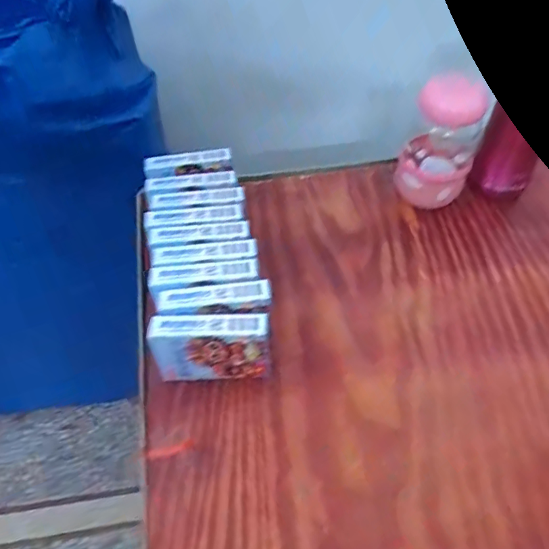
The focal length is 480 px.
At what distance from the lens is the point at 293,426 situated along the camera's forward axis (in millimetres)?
394

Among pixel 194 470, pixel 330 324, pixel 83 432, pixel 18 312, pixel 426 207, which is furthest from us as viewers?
pixel 83 432

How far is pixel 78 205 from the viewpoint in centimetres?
71.3

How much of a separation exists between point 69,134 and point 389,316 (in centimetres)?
40.0

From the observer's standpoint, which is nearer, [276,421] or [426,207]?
[276,421]

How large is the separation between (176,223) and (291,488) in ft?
0.82

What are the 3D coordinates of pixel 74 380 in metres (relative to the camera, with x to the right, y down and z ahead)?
(-0.472, 0.250, 1.142)

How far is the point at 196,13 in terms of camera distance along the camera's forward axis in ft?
2.25

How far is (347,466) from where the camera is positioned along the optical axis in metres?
0.37

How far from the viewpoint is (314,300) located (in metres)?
0.47

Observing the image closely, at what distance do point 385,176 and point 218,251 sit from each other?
0.27m

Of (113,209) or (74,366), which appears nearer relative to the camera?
(113,209)

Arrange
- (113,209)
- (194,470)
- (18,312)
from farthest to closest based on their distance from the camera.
(18,312), (113,209), (194,470)

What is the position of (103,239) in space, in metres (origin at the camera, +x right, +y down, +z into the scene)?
(-0.292, -0.060, 0.827)

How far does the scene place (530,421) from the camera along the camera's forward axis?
39.1 cm

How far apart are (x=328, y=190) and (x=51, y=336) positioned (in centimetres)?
73.6

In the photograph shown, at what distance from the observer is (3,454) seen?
3.355ft

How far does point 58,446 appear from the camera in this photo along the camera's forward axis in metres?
1.04

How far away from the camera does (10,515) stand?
943mm

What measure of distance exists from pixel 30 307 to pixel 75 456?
33.6cm

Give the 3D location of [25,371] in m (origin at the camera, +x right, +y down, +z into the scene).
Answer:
(-0.553, 0.215, 1.072)

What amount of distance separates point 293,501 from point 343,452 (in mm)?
53

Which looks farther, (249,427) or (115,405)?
(115,405)
